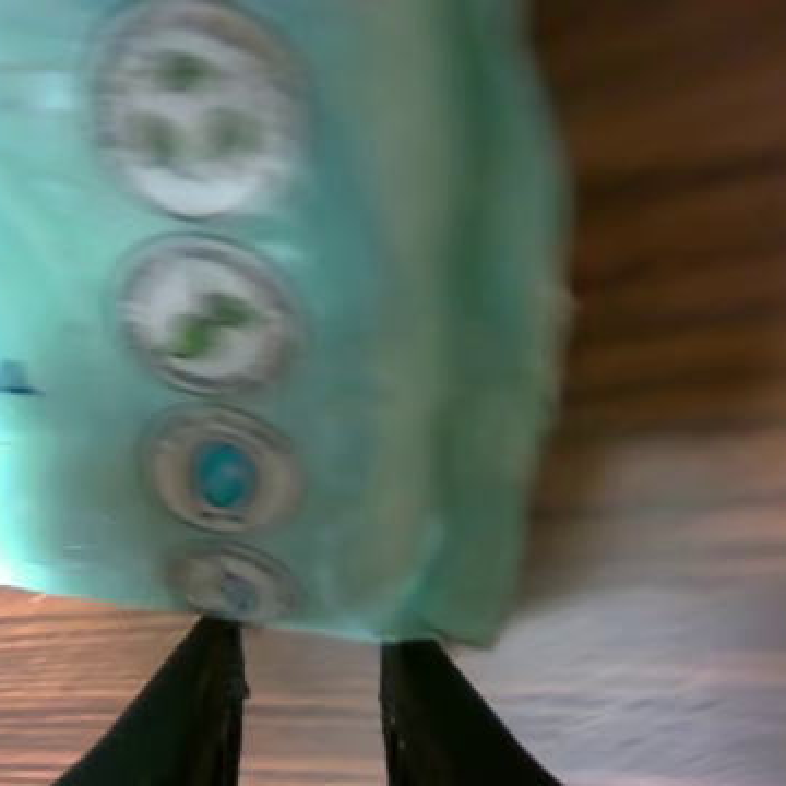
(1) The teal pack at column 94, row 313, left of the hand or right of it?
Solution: left
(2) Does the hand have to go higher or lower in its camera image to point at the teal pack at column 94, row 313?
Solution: up
